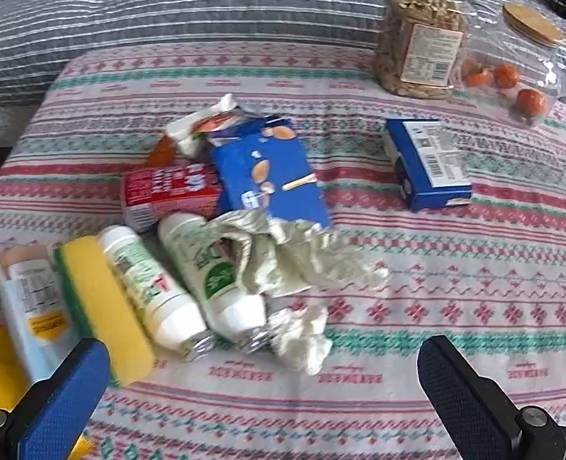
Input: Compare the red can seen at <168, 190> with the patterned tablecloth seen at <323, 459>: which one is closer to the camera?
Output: the patterned tablecloth
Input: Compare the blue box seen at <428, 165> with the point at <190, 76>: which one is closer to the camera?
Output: the blue box seen at <428, 165>
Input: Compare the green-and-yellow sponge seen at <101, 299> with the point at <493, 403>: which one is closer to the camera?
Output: the point at <493, 403>
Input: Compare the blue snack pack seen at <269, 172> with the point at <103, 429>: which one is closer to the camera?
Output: the point at <103, 429>
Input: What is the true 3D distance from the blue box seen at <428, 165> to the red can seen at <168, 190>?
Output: about 20.9 centimeters
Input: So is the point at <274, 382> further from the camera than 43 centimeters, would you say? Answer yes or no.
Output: no
